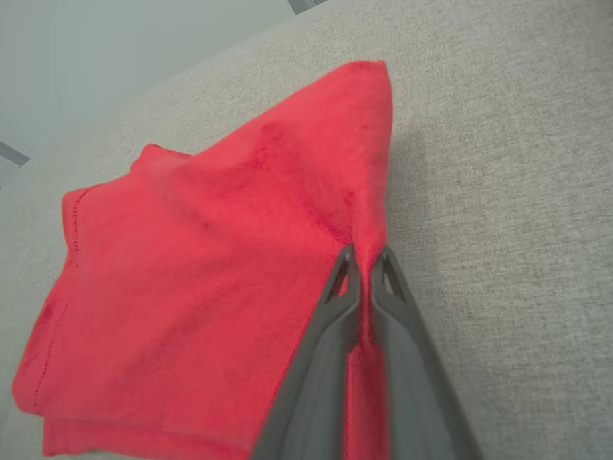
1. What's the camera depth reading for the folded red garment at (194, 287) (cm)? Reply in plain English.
That's 16.2 cm.
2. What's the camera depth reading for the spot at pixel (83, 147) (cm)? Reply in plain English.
That's 42.1 cm.
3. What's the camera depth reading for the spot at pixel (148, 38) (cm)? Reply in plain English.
That's 71.0 cm.
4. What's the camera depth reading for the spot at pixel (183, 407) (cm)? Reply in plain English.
That's 15.2 cm.
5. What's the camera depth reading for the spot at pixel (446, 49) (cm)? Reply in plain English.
That's 18.5 cm.
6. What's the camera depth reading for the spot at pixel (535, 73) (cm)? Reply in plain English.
That's 14.7 cm.
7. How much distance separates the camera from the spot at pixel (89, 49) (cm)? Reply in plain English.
I'd estimate 75.1 cm.
